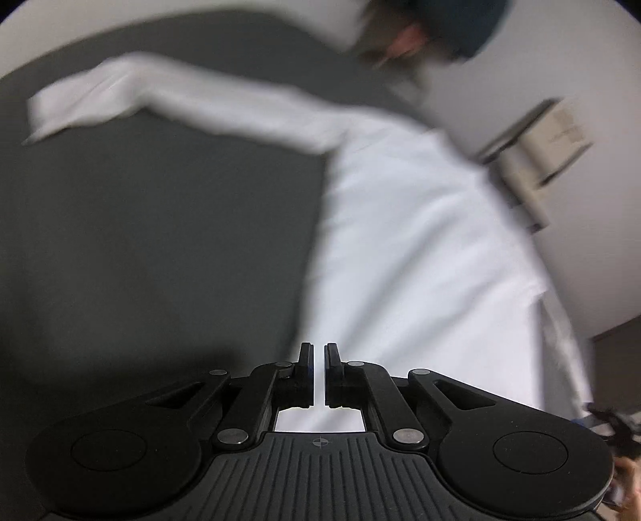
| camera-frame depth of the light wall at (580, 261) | 1625 mm |
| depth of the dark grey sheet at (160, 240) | 245 mm |
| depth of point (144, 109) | 285 mm |
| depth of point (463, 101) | 1414 mm |
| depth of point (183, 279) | 243 mm |
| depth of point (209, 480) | 47 mm |
